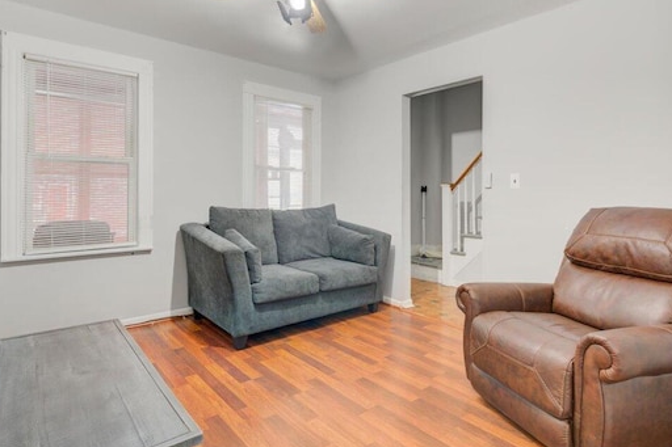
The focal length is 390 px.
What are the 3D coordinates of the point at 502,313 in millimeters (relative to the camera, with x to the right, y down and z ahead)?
(872, 474, 2110)

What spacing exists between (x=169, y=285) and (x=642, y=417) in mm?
3236

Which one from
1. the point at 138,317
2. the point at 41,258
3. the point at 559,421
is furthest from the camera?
the point at 138,317

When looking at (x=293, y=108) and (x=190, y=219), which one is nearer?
(x=190, y=219)

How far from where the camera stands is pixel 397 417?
2.01m

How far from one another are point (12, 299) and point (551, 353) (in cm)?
332

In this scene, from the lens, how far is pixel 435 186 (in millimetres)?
5883

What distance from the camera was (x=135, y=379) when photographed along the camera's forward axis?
1.41 m

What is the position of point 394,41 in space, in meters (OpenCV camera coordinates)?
(0.49, -1.57, 3.28)

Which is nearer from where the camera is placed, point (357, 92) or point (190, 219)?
point (190, 219)

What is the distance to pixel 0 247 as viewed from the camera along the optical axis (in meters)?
2.60

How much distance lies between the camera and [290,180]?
4255 millimetres

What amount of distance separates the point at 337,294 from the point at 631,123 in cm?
238

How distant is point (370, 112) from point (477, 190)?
69.2 inches

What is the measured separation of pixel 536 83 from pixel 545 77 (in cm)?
7

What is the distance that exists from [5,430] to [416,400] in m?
1.79

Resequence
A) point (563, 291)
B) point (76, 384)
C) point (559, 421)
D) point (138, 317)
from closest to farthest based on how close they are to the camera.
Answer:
1. point (76, 384)
2. point (559, 421)
3. point (563, 291)
4. point (138, 317)

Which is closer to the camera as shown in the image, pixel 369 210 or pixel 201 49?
pixel 201 49

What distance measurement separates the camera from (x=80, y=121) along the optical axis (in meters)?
2.89

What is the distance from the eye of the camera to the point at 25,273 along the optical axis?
2.71m

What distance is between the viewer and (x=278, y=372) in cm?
248

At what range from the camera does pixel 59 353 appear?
162 centimetres

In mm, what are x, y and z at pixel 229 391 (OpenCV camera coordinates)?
(-615, 953, 2236)
